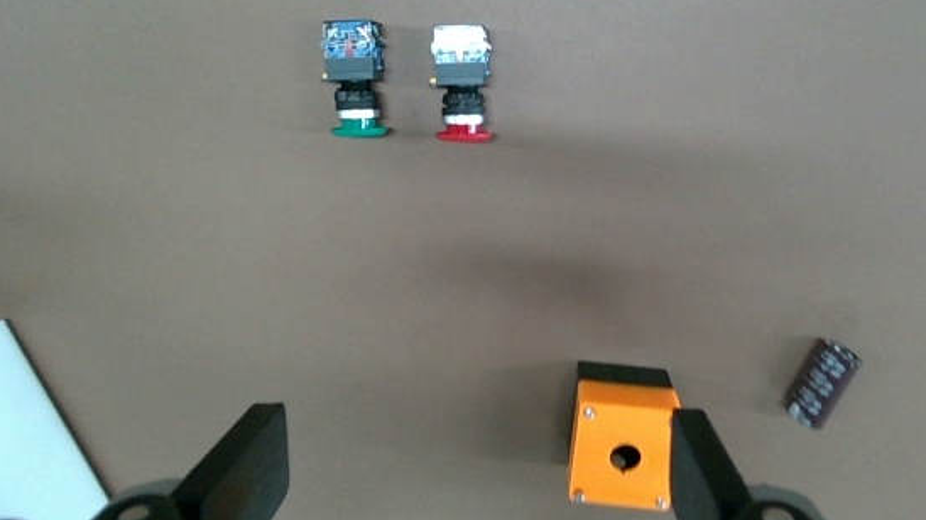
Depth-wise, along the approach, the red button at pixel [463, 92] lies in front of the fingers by 0.294 meters.
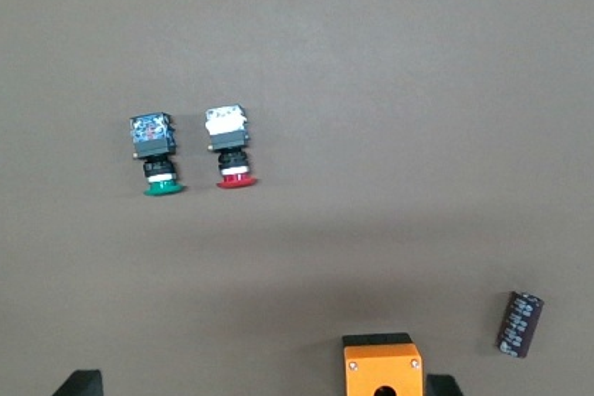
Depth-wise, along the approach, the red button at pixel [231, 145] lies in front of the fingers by 0.378 meters.
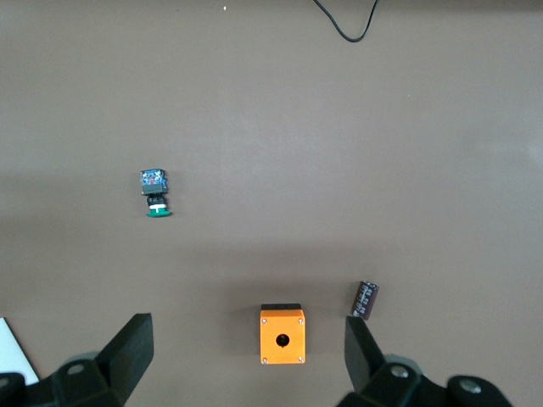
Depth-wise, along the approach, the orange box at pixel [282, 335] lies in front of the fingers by 0.360 meters.
